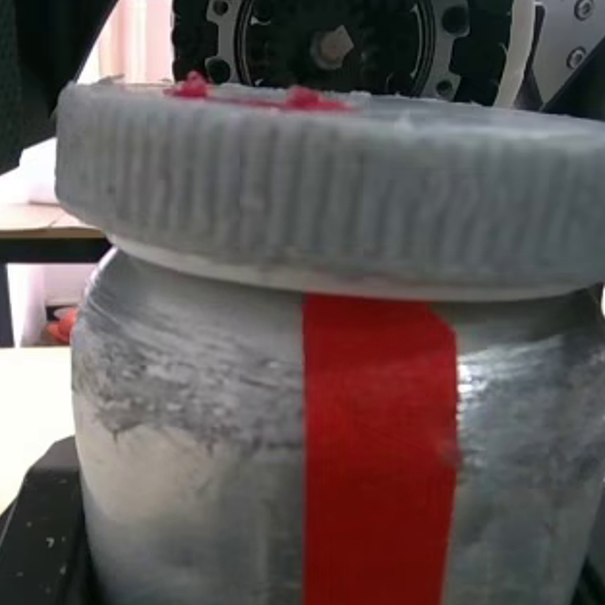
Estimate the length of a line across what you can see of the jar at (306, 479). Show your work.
Physical span ≈ 4.2 cm
Edge pixels: (82, 471), (599, 490)
Span in the image = √((599 - 82)² + (490 - 471)²) = 517 px
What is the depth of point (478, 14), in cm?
11.3
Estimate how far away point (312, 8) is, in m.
0.12
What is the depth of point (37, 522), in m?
0.07
